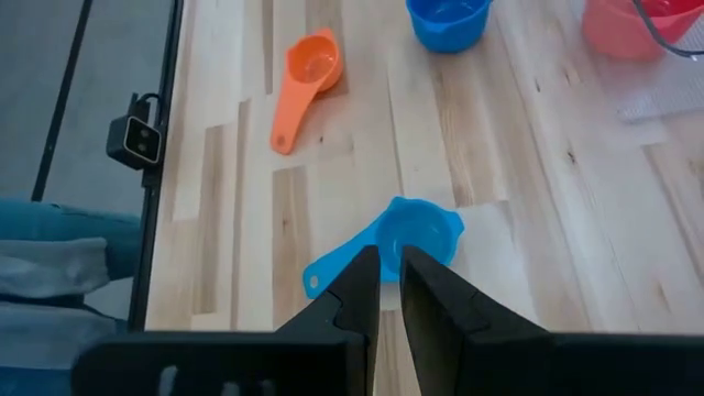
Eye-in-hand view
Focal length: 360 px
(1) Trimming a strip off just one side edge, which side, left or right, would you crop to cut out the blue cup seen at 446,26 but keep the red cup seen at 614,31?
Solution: left
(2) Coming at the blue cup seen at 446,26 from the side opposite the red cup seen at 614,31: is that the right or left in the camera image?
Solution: left
